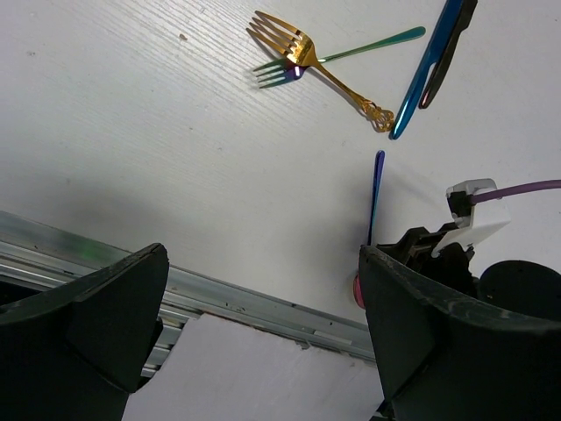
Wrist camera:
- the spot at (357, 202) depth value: 42.6 cm.
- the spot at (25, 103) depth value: 27.9 cm.
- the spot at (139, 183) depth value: 32.9 cm.
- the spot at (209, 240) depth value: 37.3 cm.
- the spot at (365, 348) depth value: 52.7 cm.
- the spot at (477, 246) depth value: 53.4 cm.
